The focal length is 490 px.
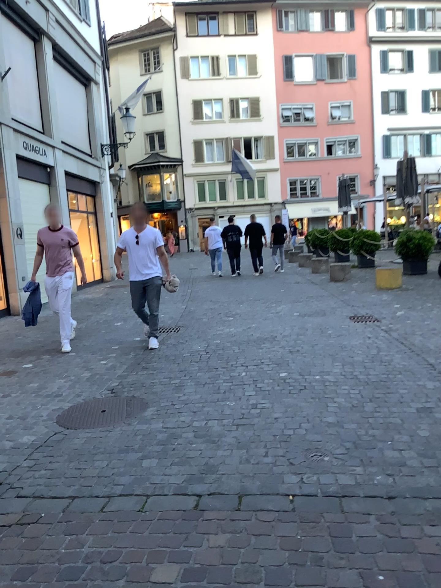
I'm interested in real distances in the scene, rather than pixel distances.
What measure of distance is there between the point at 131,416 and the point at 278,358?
1.77 metres

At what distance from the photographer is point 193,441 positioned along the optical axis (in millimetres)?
3121

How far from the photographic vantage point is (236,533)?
2.11 meters

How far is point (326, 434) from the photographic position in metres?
3.06

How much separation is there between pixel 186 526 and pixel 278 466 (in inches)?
27.2

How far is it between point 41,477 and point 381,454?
1.94m

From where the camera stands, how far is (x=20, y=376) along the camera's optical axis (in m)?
4.89

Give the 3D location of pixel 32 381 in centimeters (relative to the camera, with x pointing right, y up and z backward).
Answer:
(-181, -91, -473)

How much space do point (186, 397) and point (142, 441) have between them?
86 centimetres

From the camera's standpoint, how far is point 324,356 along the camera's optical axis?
4.86m

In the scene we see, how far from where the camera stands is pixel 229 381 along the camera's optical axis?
4332 mm

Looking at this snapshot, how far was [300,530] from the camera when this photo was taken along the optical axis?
2.09 m

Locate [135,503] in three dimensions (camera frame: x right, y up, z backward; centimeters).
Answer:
(-42, -107, -244)

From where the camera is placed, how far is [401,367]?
4.35 meters

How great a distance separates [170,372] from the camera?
478cm

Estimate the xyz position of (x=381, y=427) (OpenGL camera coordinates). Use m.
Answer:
(1.02, -0.88, -3.10)

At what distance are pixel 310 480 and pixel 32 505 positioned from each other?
1439 millimetres
